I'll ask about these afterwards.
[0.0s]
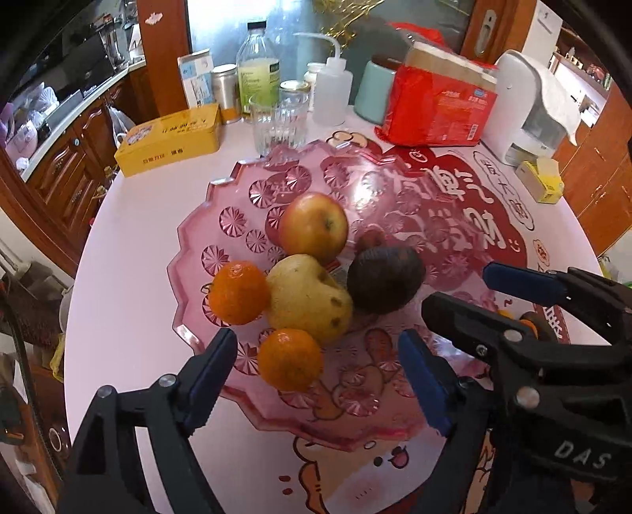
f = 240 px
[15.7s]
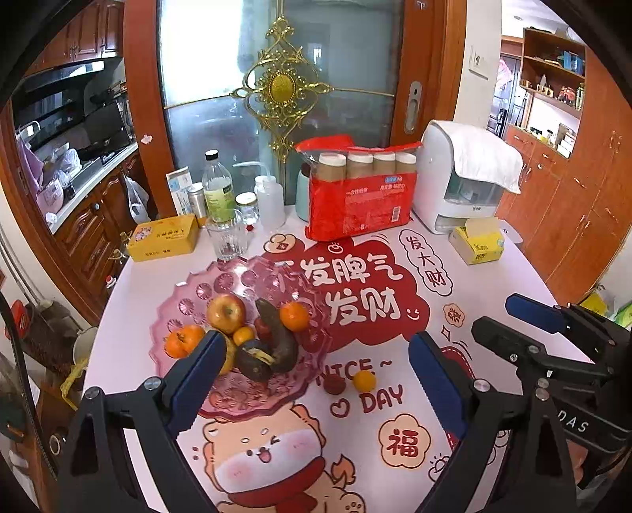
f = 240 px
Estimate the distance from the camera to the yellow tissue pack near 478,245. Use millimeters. about 498 millimeters
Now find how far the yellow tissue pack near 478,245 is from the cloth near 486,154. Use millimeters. about 224 millimeters
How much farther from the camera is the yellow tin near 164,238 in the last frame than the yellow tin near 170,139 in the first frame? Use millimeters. 204 millimeters
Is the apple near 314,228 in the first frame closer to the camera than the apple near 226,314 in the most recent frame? yes
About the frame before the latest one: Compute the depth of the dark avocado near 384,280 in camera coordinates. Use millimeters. about 175 millimeters
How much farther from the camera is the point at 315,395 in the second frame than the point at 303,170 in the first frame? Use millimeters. 77 millimeters
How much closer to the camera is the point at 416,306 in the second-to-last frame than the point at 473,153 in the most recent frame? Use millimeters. 186 millimeters
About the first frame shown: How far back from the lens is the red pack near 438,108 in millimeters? about 304 millimeters
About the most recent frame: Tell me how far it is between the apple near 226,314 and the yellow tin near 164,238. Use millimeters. about 286 millimeters
